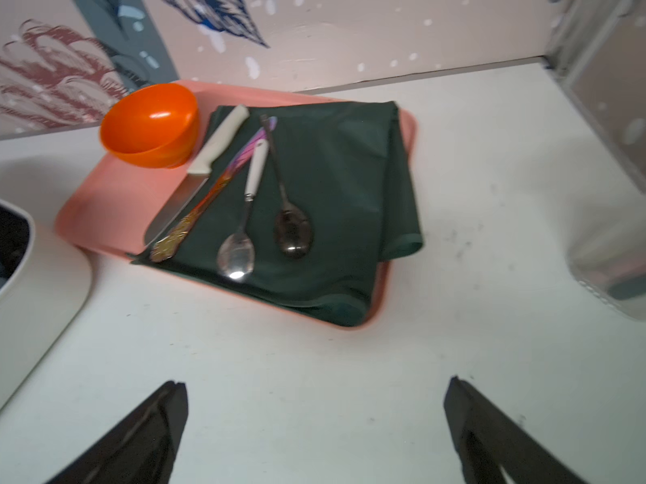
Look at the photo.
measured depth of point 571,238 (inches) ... 10.7
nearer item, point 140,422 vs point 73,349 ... point 140,422
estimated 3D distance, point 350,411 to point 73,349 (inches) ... 10.2
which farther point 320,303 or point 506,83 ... point 506,83
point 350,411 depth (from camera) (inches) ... 8.4
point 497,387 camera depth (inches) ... 8.6
